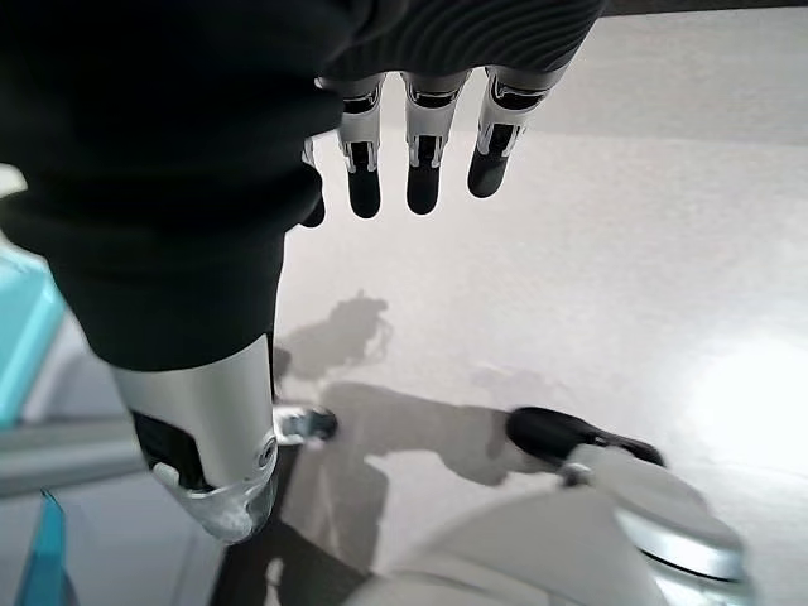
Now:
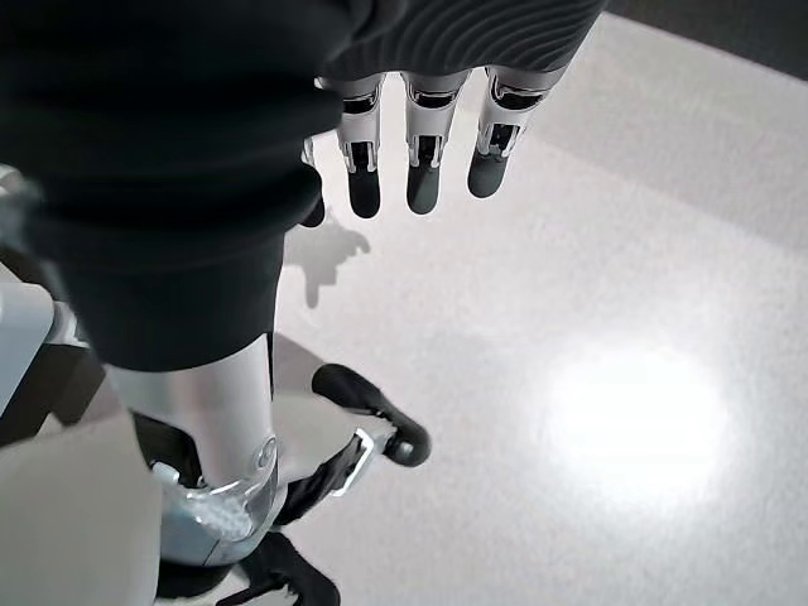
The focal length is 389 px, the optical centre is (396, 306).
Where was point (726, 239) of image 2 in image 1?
out of view
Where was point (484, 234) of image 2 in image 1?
[628, 240]
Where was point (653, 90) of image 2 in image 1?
[753, 59]
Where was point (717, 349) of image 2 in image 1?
out of view
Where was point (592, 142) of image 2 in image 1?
[710, 122]
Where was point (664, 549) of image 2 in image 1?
out of view
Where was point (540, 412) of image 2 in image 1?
[768, 403]
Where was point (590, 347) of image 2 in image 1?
[797, 321]
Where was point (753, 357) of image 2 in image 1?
out of view
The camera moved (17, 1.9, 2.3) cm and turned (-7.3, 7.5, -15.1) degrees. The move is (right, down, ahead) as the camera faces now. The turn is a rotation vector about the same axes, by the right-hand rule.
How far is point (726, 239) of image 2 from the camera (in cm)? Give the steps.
In image 1: out of view, so can't triangulate
Estimated depth ≈ 53.7 cm
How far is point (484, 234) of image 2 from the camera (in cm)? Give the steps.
In image 1: (628, 240)
Lens distortion: small
Corrected for the turn = (628, 240) rotated by (7.3, -7.5, 15.1) degrees = (582, 249)
Disparity in x = 582 - 484 = 98 px
Pixels from centre = 582 - 396 = 186 px
Depth = (focal length * move right - pixels from centre * move ahead) / disparity = (389 * 17 - 186 * 2.3) / 98 = (6613 - 427.8) / 98 = 6185.2 / 98 = 63.1 cm
